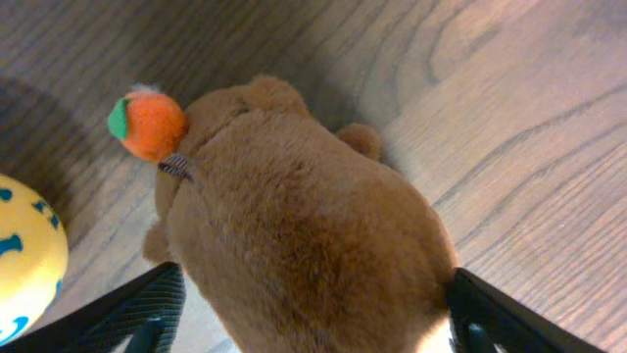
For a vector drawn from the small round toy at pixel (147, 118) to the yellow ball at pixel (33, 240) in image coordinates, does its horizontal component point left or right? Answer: left
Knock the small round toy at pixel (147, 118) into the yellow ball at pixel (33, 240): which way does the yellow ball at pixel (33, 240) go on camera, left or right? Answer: left
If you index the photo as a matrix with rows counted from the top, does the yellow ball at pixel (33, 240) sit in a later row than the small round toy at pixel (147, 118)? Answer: yes
